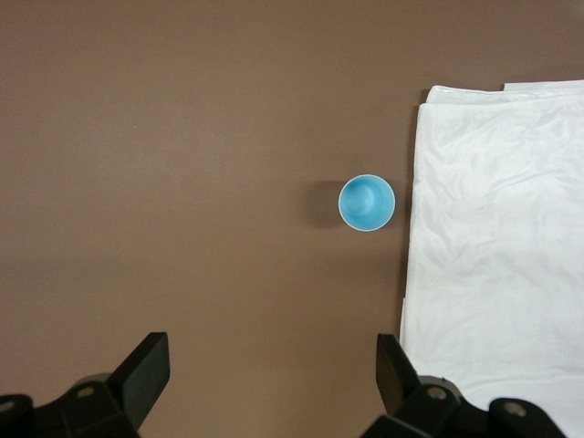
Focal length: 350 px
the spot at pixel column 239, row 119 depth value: 552 mm.
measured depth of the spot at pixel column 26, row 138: 562 mm.
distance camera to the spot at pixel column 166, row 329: 596 mm.
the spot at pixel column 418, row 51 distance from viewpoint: 534 mm.
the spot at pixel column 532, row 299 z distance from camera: 563 mm.
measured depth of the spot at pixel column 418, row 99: 542 mm.
